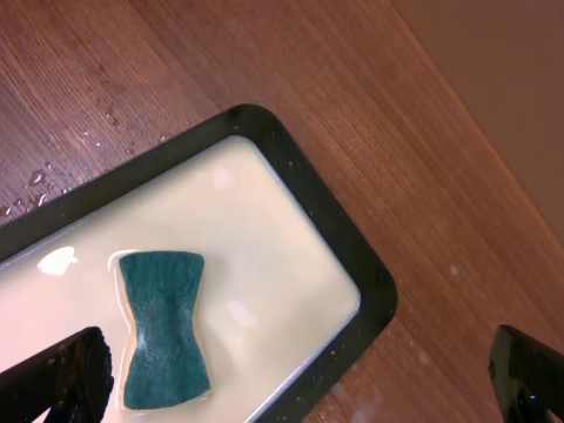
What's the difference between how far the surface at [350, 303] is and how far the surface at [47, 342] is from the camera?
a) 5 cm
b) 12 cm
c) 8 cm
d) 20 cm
c
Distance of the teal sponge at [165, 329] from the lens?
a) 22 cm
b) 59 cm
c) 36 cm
a
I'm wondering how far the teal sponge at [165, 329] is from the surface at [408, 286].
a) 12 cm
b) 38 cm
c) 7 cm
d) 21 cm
d
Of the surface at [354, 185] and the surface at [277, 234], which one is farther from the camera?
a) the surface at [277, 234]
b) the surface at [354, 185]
b
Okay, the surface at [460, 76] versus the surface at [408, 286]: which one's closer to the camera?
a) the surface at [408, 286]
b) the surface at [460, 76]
a
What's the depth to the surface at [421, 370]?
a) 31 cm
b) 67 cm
a
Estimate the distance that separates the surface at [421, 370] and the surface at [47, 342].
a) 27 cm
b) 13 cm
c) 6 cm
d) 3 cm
a
